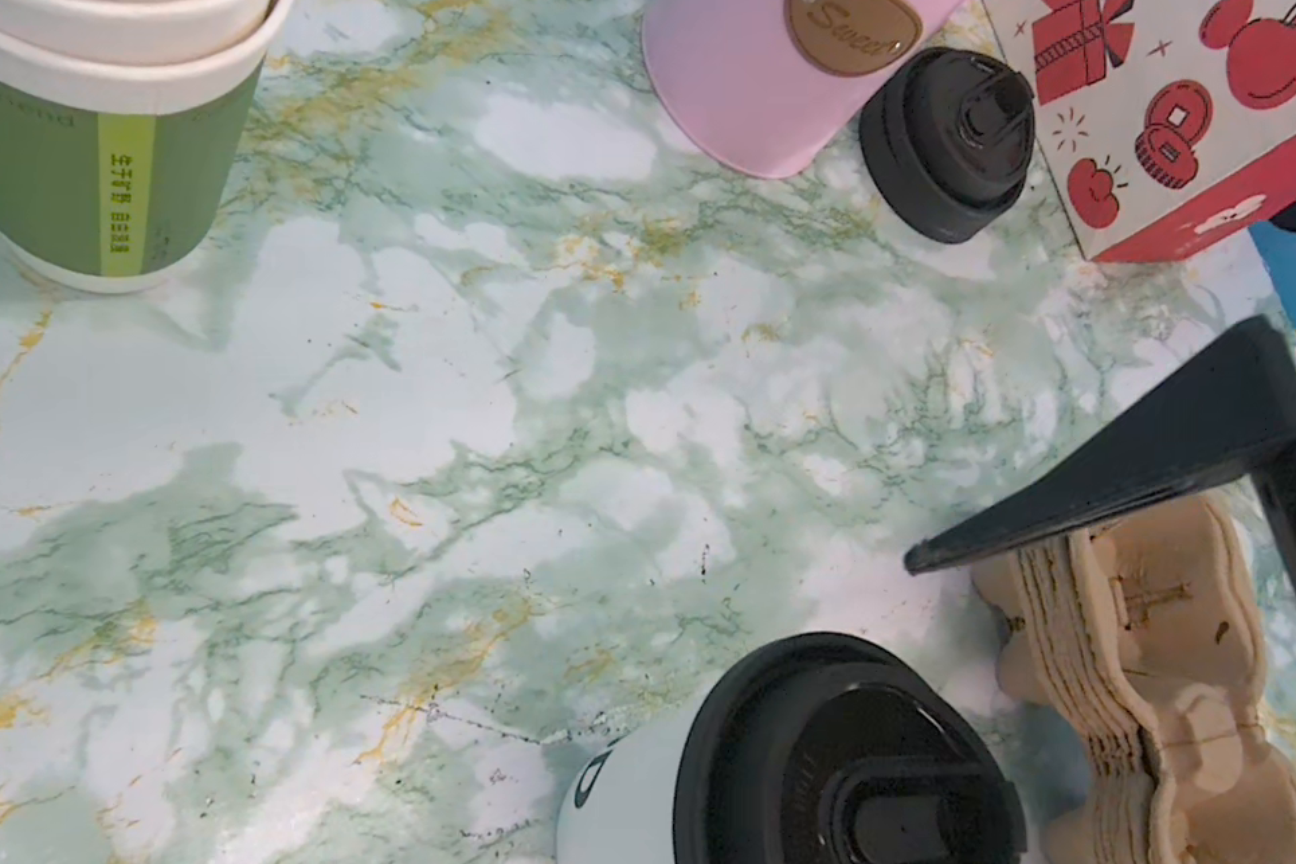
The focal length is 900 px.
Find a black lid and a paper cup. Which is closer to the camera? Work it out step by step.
Black lid: at (951, 114), depth ≈ 45.2 cm
Paper cup: at (91, 148), depth ≈ 21.1 cm
Comparison: 21.1 < 45.2
Closer: paper cup
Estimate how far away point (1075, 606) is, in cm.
34.8
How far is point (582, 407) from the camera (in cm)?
34.8
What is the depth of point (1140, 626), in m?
0.403
